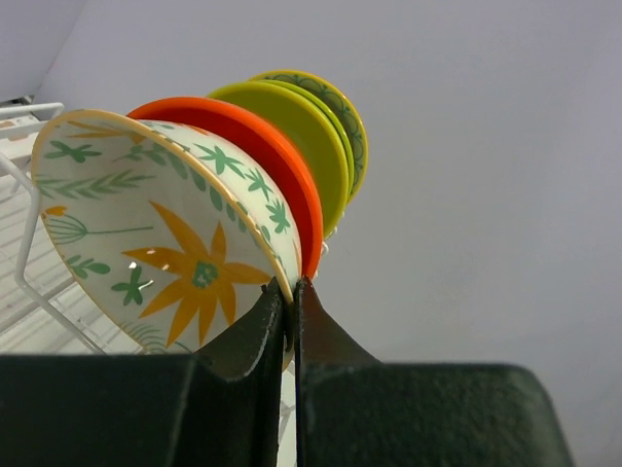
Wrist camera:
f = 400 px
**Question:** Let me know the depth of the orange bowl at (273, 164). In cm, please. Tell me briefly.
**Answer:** About 16.2cm.

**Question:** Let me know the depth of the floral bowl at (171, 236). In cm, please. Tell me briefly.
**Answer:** About 19.1cm.

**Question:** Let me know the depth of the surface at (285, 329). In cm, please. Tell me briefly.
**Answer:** About 9.7cm.

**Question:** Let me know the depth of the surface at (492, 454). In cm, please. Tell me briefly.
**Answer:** About 3.0cm.

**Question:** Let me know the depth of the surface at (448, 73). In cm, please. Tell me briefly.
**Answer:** About 44.9cm.

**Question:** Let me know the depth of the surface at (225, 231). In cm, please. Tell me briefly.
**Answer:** About 18.5cm.

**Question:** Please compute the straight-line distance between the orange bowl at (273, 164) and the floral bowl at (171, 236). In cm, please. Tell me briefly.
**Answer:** approx 6.6cm

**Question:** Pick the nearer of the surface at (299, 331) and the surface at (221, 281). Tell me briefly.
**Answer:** The surface at (299, 331), it seems.

